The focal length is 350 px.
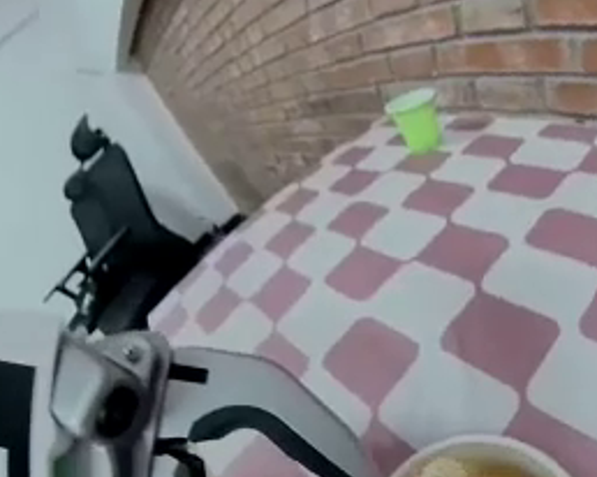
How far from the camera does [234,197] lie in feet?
9.199

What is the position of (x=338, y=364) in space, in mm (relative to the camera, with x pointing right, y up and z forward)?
(31, -110, 301)

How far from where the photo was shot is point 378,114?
32.14 inches

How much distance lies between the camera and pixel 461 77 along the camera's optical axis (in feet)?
1.805

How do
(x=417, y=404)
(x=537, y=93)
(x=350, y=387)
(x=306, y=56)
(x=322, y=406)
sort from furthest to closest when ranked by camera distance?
(x=306, y=56)
(x=537, y=93)
(x=350, y=387)
(x=417, y=404)
(x=322, y=406)

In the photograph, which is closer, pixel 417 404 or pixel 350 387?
pixel 417 404

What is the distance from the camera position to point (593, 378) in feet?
0.508

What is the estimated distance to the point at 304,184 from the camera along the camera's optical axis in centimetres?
69.0

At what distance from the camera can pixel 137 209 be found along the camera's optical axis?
5.583 feet

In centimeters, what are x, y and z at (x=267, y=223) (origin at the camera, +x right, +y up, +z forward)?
(-5.3, 2.6, 64.2)

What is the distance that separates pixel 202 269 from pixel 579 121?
64.4 cm

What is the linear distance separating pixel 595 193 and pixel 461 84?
35.2 cm

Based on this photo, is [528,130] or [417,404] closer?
[417,404]

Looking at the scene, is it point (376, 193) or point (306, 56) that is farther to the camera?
point (306, 56)

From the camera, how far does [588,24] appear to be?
320 mm

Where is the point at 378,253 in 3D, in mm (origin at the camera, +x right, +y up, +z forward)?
(87, -15, 394)

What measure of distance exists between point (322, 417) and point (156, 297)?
1.760 m

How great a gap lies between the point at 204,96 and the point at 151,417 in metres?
1.899

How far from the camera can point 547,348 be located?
192 mm

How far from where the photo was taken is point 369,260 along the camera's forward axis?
394mm

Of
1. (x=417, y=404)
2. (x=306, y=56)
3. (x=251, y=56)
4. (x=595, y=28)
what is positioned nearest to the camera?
(x=417, y=404)

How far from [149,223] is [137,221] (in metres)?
0.052

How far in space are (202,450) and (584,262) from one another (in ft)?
1.305
